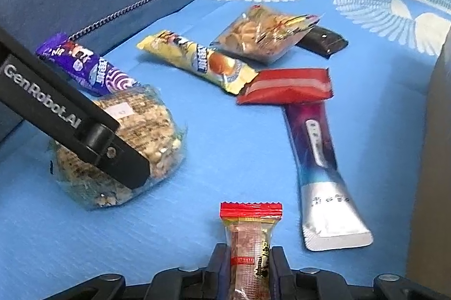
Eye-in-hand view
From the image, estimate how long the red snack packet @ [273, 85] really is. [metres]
0.078 meters

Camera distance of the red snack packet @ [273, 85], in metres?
0.303 meters

